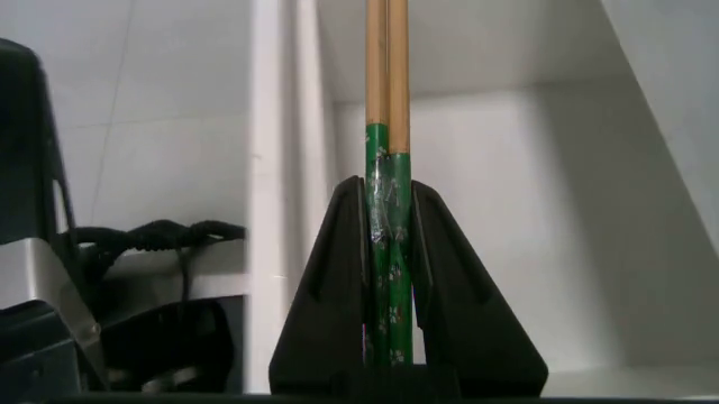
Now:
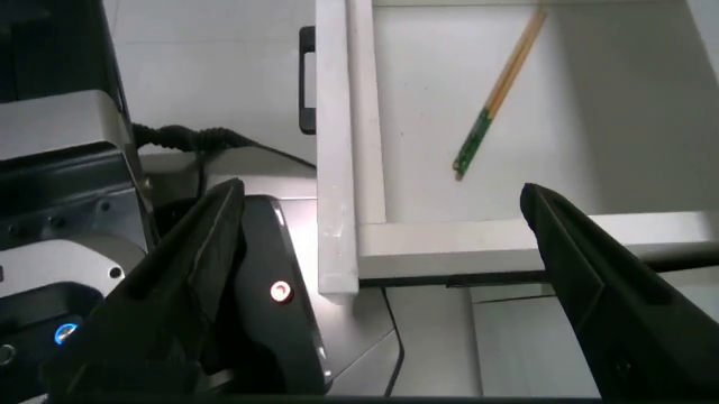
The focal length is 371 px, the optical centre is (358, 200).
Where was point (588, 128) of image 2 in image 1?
[587, 223]
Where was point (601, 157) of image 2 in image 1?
[607, 257]
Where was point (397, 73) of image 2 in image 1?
hidden
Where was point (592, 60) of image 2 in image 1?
[584, 140]
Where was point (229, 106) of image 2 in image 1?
[222, 183]
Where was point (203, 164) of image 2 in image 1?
[187, 265]
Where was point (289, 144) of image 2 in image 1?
hidden
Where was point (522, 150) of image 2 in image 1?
[515, 257]
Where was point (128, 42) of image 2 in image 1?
[124, 125]
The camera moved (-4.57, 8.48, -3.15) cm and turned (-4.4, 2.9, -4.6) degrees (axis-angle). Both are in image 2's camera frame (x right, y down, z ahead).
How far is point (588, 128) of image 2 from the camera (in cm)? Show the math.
Match in image 1: (587, 223)
Lens distortion: small
Without the rotation = (587, 223) rotated by (4.4, -2.9, 4.6) degrees = (560, 211)
Disparity in y = 211 - 128 = 83 px
Pixels from centre = 211 - 200 = 11 px
Depth = (focal length * move down - pixels from centre * move ahead) / disparity = (371 * 8.48 - 11 * (-3.15)) / 83 = (3146.08 - (-34.65)) / 83 = 3180.73 / 83 = 38.3 cm
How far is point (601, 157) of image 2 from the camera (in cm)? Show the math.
Match in image 1: (607, 257)
Lens distortion: small
Without the rotation = (607, 257) rotated by (4.4, -2.9, 4.6) degrees = (574, 245)
Disparity in y = 245 - 157 = 88 px
Pixels from centre = 245 - 200 = 45 px
Depth = (focal length * move down - pixels from centre * move ahead) / disparity = (371 * 8.48 - 45 * (-3.15)) / 88 = (3146.08 - (-141.75)) / 88 = 3287.83 / 88 = 37.4 cm
